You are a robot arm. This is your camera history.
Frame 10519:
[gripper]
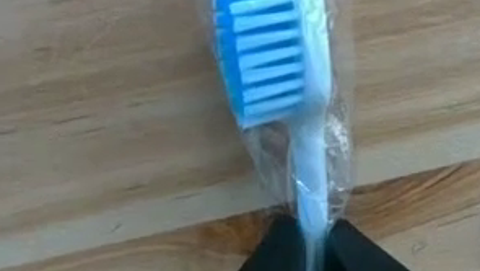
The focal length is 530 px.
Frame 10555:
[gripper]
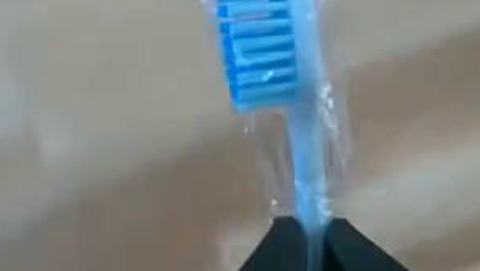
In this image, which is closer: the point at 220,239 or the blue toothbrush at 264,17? blue toothbrush at 264,17
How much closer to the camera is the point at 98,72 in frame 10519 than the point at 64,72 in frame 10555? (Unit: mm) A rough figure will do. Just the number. 114
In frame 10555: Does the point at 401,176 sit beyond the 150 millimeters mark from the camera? Yes
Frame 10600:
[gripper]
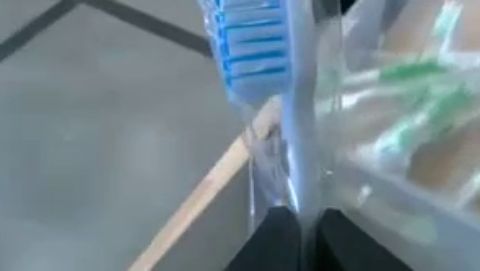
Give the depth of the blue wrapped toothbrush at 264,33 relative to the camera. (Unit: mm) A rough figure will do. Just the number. 91
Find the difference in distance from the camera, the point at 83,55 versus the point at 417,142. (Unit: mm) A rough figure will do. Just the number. 1501
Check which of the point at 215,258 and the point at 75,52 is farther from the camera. point at 75,52
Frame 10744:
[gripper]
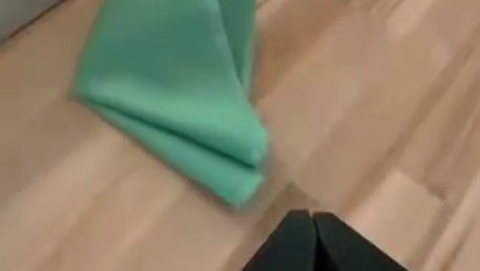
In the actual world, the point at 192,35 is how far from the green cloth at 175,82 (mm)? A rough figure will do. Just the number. 31
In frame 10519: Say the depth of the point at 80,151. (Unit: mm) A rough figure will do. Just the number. 78
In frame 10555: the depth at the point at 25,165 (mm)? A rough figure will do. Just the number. 184
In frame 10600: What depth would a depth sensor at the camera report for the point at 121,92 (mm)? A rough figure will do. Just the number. 1664
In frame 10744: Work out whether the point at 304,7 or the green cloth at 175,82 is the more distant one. point at 304,7
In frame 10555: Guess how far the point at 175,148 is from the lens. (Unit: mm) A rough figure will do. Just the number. 190
